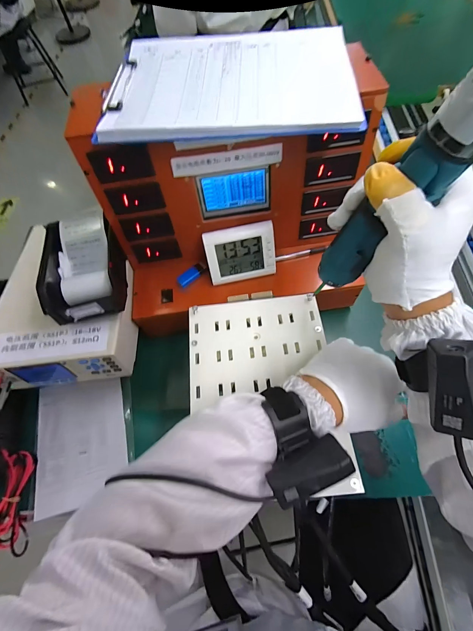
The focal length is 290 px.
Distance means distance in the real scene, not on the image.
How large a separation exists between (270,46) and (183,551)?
0.59 metres

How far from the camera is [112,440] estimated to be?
486 millimetres

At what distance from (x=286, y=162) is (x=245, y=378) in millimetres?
304

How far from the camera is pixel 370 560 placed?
48.8 centimetres

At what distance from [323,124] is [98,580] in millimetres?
456

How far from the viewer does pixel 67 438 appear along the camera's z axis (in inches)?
19.14

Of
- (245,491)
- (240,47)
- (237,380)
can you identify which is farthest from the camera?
(240,47)

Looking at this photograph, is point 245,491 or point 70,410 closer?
point 245,491

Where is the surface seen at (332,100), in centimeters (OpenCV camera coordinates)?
(11.1, -24.8, 33.4)

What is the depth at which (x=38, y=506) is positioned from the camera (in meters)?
0.44

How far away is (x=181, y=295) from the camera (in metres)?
0.51

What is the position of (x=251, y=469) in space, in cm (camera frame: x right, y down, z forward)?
(1.4, 13.8, 25.9)

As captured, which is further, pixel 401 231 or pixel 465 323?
pixel 465 323

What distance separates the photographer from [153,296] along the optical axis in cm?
51.3

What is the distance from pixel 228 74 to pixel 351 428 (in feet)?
1.52

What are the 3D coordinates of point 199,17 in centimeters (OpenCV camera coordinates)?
(-11.6, -92.9, 90.4)

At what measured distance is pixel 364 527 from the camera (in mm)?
513

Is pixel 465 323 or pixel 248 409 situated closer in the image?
pixel 465 323

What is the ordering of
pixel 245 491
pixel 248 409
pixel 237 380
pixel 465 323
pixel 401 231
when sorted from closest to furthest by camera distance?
pixel 401 231 → pixel 465 323 → pixel 245 491 → pixel 248 409 → pixel 237 380

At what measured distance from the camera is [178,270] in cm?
51.8

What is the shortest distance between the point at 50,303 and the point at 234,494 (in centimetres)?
36.1

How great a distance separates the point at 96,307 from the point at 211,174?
0.26 metres

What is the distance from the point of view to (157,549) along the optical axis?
0.22 metres
